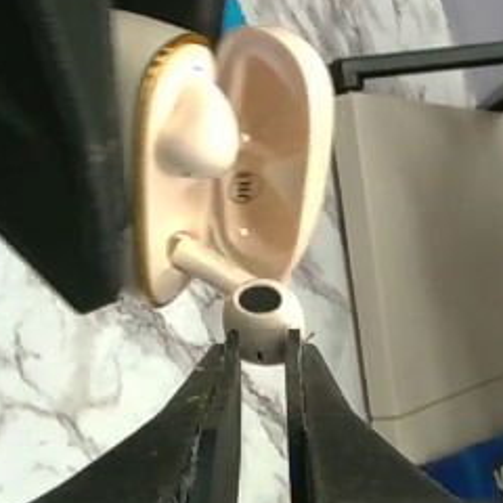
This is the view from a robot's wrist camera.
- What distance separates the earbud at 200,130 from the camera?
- The earbud at 200,130 has a depth from the camera of 129 millimeters.
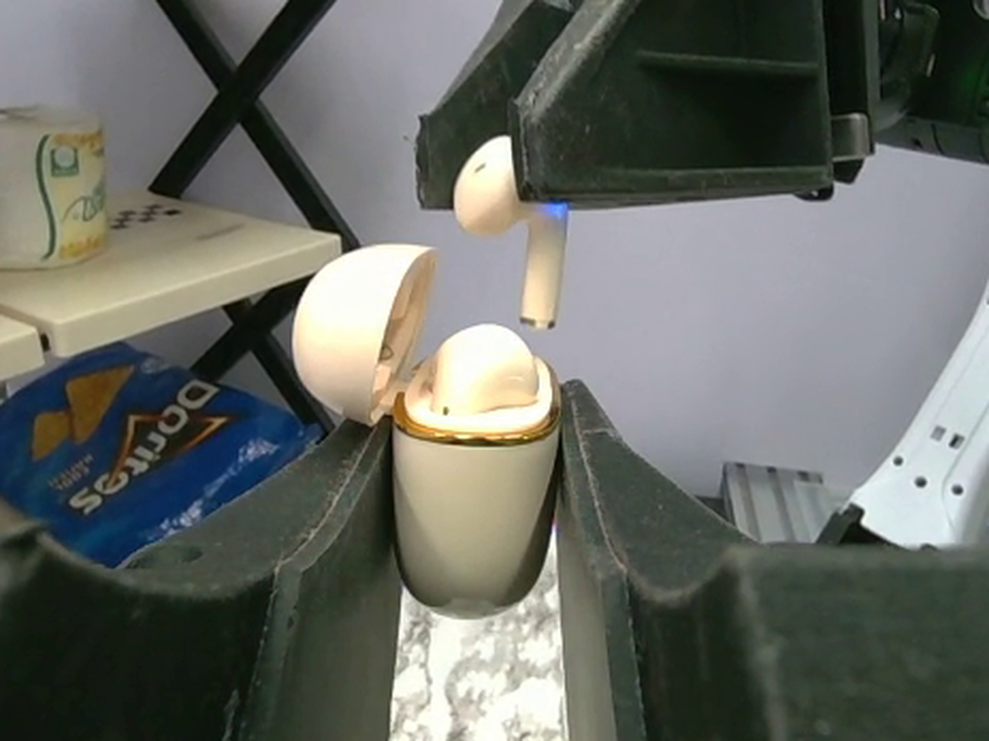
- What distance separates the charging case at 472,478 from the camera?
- The charging case at 472,478 has a depth from the camera of 104 millimeters.
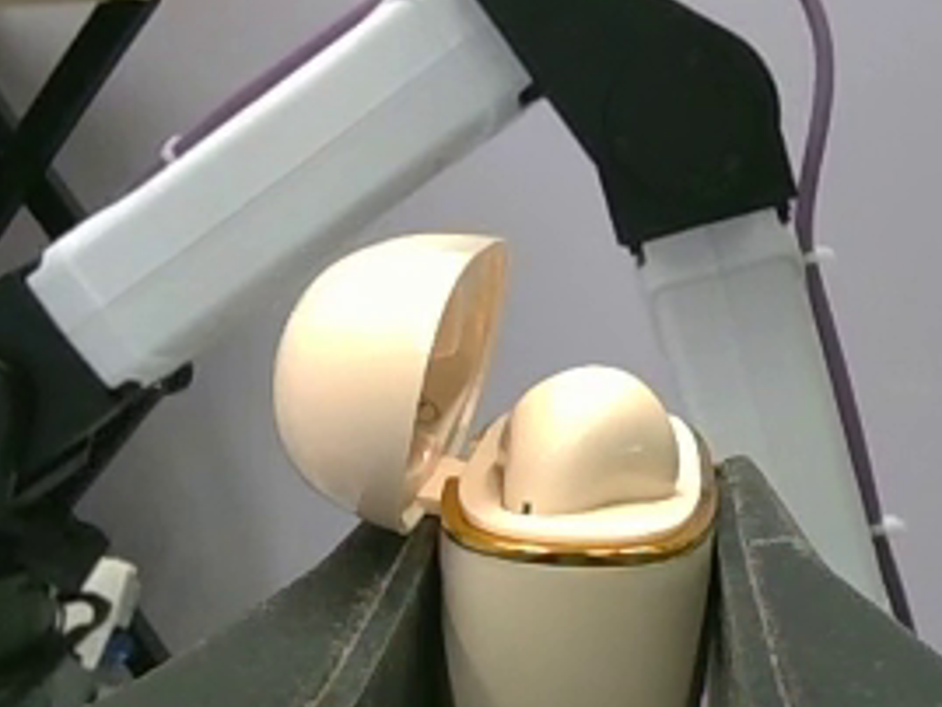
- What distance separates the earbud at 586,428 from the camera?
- The earbud at 586,428 has a depth from the camera of 117 millimeters.
